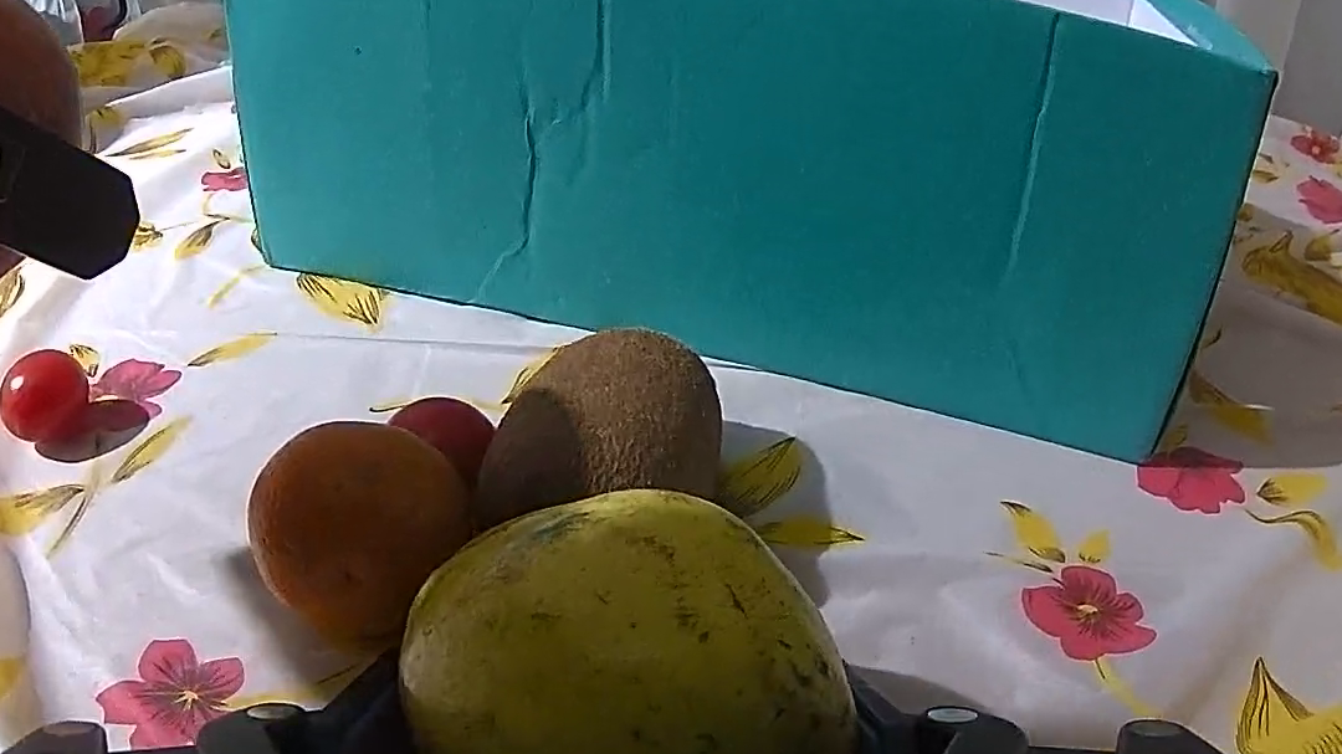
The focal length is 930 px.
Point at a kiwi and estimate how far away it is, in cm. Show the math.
Position in the image: (608, 421)
Edge pixels: (493, 436), (721, 408)
Size in the image = √((721 - 493)² + (436 - 408)²) = 230 px
Actual size ≈ 4.6 cm
Distance = focal length × actual size / size in the image = 930 × 4.6 / 230 = 18.6 cm
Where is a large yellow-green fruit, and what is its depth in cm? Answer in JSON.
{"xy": [620, 670], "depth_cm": 9.5}
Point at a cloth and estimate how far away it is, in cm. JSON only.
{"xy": [1154, 608], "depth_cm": 17.8}
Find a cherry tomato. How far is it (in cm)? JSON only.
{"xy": [45, 393], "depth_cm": 21.2}
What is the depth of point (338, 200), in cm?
26.6
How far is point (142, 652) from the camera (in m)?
0.17
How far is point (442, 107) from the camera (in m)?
0.23
